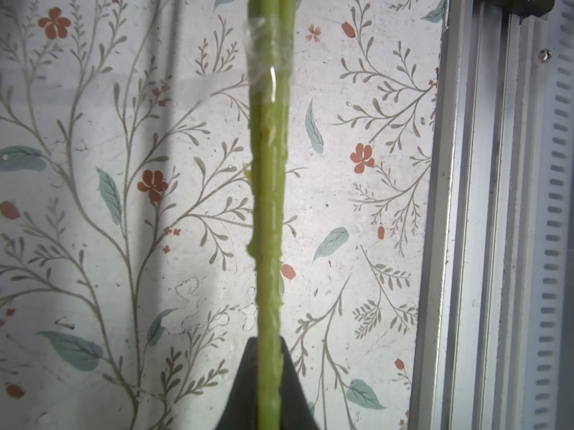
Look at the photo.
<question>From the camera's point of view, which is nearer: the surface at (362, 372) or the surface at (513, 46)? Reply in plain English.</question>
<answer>Between the surface at (362, 372) and the surface at (513, 46), the one more in the foreground is the surface at (362, 372).</answer>
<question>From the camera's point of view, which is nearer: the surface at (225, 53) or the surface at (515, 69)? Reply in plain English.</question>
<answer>Between the surface at (225, 53) and the surface at (515, 69), the one more in the foreground is the surface at (225, 53).</answer>
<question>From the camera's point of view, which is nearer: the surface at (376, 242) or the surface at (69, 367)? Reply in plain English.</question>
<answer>Between the surface at (376, 242) and the surface at (69, 367), the one more in the foreground is the surface at (69, 367).</answer>
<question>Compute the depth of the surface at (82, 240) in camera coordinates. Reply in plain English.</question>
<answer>In this image, the depth of the surface at (82, 240) is roughly 11.7 cm.</answer>
